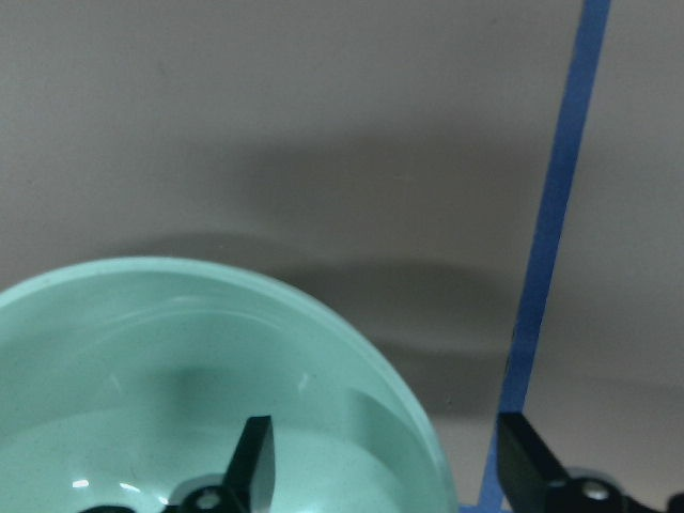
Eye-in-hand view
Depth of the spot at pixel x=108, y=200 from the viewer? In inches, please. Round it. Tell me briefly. About 7 inches from the camera.
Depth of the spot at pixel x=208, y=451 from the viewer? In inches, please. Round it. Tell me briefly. About 7 inches from the camera.
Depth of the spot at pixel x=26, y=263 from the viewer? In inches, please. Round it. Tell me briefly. About 7 inches from the camera.
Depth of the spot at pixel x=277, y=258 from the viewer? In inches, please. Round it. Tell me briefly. About 7 inches from the camera.
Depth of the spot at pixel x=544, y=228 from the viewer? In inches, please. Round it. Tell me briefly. About 7 inches from the camera.
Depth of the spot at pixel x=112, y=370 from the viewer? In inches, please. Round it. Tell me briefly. About 7 inches from the camera.
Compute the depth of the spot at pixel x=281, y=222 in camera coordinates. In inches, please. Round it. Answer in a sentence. Its depth is about 7 inches.
